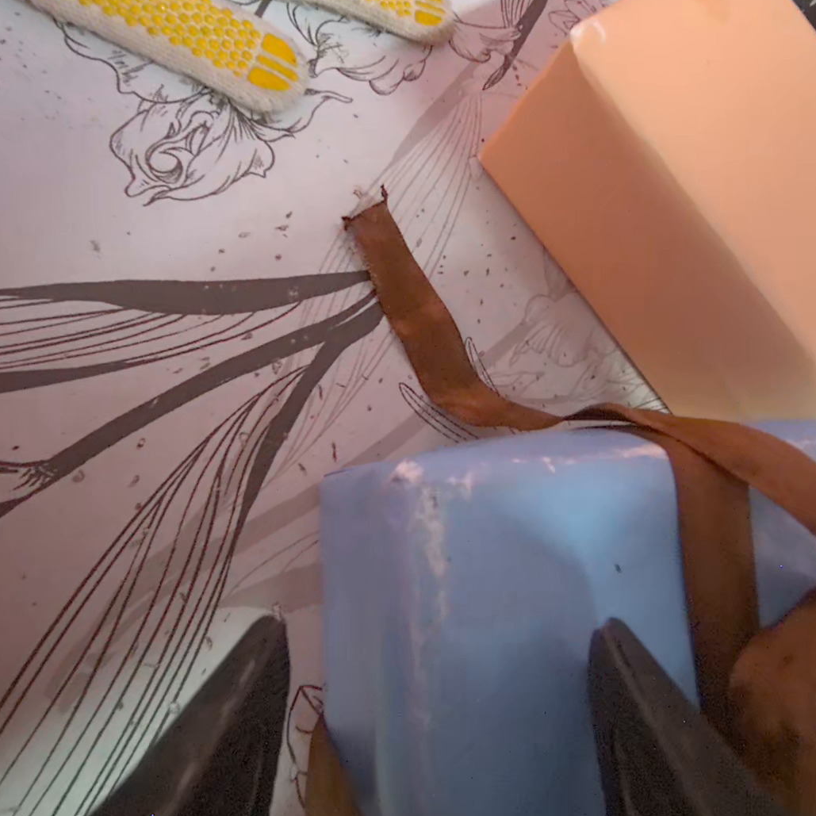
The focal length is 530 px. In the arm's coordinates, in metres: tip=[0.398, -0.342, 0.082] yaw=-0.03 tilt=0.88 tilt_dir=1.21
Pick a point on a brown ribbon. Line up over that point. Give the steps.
Brown ribbon: at (780, 681)
Spot straight below the gripper: (440, 649)
Gap right in the image ≈ 0.057 m
Gap up in the image ≈ -0.004 m
Image right, in the arm's axes = (cos(yaw), sin(yaw)) = (cos(-0.03), sin(-0.03)) = (1.000, -0.030)
Image up, in the arm's axes = (-sin(yaw), cos(yaw)) = (0.030, 1.000)
Move = gap right · image right + gap up · image up = 0.057 · (1.000, -0.030) + (-0.004) · (0.030, 1.000) = (0.057, -0.006) m
Target = tip + move = (0.398, -0.342) + (0.057, -0.006) = (0.455, -0.348) m
Distance to move = √(0.057² + (-0.006)²) = 0.057 m
Lined up to begin with (within 0.02 m)? 0.057 ≥ 0.02, so no
